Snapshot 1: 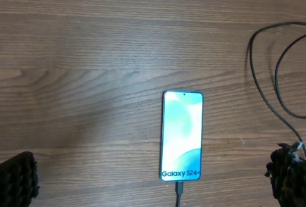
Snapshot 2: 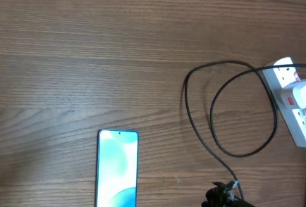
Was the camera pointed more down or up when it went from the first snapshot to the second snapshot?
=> up
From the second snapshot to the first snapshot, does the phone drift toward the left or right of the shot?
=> right
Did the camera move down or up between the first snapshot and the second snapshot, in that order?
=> up
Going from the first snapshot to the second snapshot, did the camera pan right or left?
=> right
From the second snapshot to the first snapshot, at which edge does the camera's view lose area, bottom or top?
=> top
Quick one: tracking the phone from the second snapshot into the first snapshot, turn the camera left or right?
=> right
